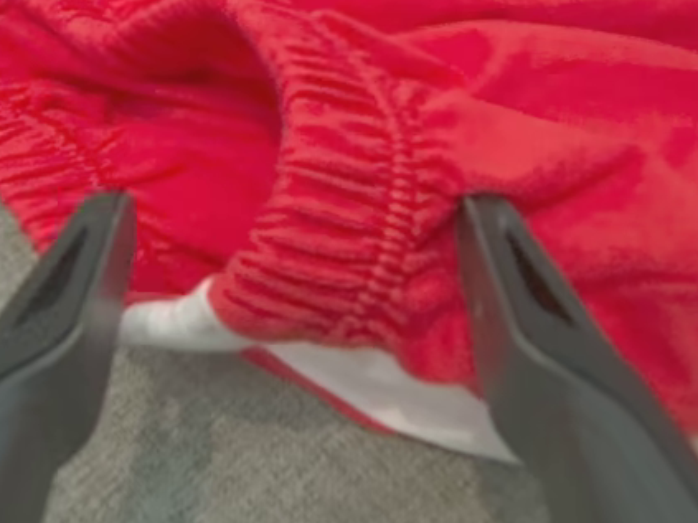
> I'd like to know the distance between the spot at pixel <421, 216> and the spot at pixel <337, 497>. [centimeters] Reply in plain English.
The spot at pixel <337, 497> lies at a distance from the spot at pixel <421, 216> of about 4.1 centimeters.
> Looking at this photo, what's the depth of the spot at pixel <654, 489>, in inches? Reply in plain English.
The spot at pixel <654, 489> appears at a camera distance of 2.8 inches.
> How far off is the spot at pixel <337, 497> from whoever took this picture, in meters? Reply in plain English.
The depth of the spot at pixel <337, 497> is 0.115 meters.
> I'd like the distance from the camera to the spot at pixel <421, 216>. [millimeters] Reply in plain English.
Seen from the camera, the spot at pixel <421, 216> lies at a depth of 104 millimeters.
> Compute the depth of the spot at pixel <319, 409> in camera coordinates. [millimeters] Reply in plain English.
The camera is separated from the spot at pixel <319, 409> by 119 millimeters.
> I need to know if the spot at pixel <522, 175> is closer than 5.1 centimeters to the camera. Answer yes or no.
No.
